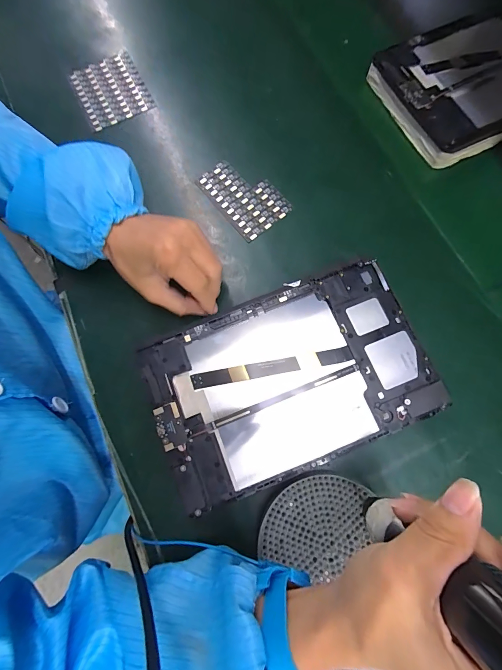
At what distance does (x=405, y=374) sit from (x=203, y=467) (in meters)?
0.191

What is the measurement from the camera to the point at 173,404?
0.278 meters

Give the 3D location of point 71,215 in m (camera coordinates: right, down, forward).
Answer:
(-0.151, -0.101, 0.266)

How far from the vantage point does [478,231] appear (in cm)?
32.9

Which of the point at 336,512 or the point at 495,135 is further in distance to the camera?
the point at 495,135

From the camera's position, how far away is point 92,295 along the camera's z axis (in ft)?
1.095

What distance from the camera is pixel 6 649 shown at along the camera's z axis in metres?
0.192

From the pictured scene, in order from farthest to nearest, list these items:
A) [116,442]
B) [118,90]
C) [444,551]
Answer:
1. [118,90]
2. [116,442]
3. [444,551]

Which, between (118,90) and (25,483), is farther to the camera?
(118,90)

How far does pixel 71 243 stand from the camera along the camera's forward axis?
0.274 m

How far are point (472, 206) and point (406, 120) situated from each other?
12.2 centimetres

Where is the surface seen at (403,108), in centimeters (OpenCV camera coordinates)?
(17.4, -25.9, 35.3)

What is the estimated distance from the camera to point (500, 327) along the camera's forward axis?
311 mm

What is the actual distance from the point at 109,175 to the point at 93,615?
34.5 centimetres

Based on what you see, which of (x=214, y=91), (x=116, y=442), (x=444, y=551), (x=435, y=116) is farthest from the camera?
(x=214, y=91)

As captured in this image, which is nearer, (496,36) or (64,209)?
(64,209)

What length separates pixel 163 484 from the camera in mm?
289

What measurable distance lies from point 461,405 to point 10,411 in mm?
380

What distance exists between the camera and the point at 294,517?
0.270m

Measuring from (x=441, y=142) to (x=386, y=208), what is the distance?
86 millimetres

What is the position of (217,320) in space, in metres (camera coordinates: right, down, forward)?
(-0.031, -0.014, 0.293)

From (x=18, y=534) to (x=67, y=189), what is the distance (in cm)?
27.5

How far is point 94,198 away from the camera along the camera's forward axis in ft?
0.897
